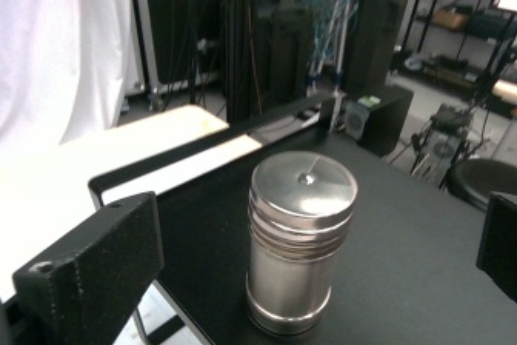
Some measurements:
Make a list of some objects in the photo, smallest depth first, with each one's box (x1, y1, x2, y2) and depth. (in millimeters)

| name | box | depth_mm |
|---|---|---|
| silver metal canister | [246, 151, 357, 334] | 117 |
| cardboard box | [431, 9, 469, 31] | 2405 |

